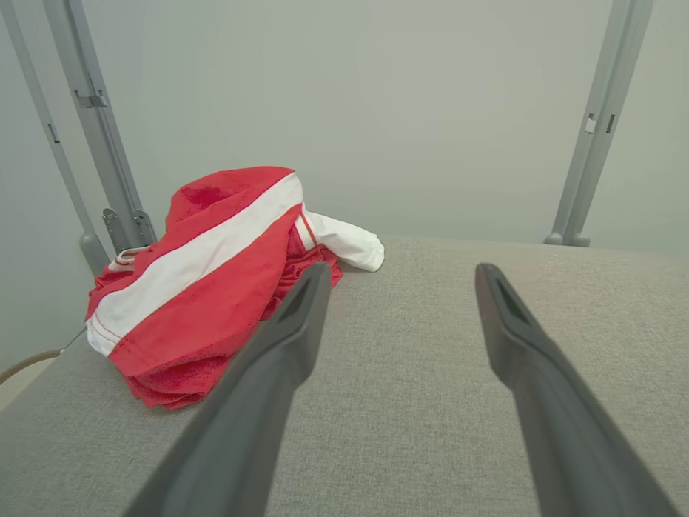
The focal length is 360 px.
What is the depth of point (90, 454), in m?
0.223
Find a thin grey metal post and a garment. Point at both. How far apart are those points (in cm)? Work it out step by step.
Thin grey metal post: at (92, 249), depth ≈ 67.9 cm
Garment: at (183, 295), depth ≈ 28.6 cm
Offset across the image ≈ 41.5 cm
Depth offset = 67.9 − 28.6 = 39.3 cm
Total distance = √(offset across the image² + depth offset²) = √(41.5² + 39.3²) = 57.2 cm
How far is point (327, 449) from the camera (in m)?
0.229
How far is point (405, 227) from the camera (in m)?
0.791
